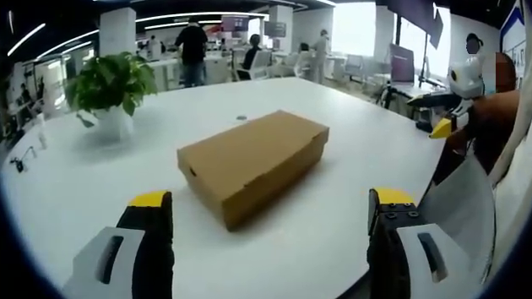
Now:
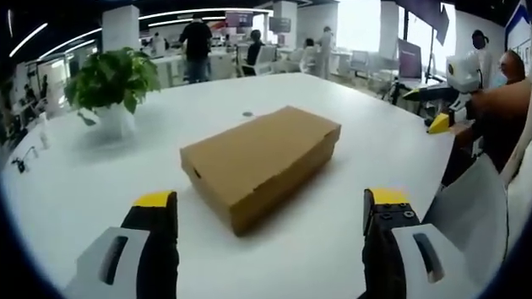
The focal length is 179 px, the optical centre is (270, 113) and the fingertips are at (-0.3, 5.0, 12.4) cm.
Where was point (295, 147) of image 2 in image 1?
[285, 148]
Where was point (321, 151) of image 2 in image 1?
[310, 152]
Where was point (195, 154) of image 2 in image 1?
[191, 155]
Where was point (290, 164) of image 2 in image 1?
[279, 163]
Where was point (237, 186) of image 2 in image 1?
[229, 183]
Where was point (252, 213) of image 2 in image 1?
[243, 209]
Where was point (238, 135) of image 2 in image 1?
[232, 137]
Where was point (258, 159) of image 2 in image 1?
[250, 158]
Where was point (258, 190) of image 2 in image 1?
[249, 186]
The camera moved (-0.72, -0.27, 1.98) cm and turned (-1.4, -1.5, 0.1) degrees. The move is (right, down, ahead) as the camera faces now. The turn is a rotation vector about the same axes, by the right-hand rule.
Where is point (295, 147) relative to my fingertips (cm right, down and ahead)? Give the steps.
Same point in image 1: (285, 148)
Lens distortion: small
Without the rotation = (285, 148) rotated by (1.4, 1.5, -0.1) degrees = (290, 144)
Disparity in x = 290 - 295 = -5 px, too small to triangulate
Depth by eye: about 30.1 cm
Right of the camera = (x - centre x) * depth / focal length = (295 - 270) * 30.1 / 179 = 4.2 cm
Down from the camera = (y - centre y) * depth / focal length = (147 - 113) * 30.1 / 179 = 5.7 cm
From the fingertips = (right, down, depth) - fingertips = (4.2, 5.7, 30.1) - (-0.3, 5.0, 12.4) = (4.5, 0.7, 17.7) cm
Is that point where the fingertips would close? no
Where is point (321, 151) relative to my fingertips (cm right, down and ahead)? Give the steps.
Same point in image 1: (310, 152)
Lens distortion: small
Without the rotation = (310, 152) rotated by (1.4, 1.5, -0.1) degrees = (315, 148)
Disparity in x = 315 - 321 = -6 px, too small to triangulate
Depth by eye: about 34.1 cm
Right of the camera: about 10.1 cm
Down from the camera: about 7.6 cm
From the fingertips = (right, down, depth) - fingertips = (10.1, 7.6, 34.1) - (-0.3, 5.0, 12.4) = (10.4, 2.6, 21.7) cm
Is that point where the fingertips would close? no
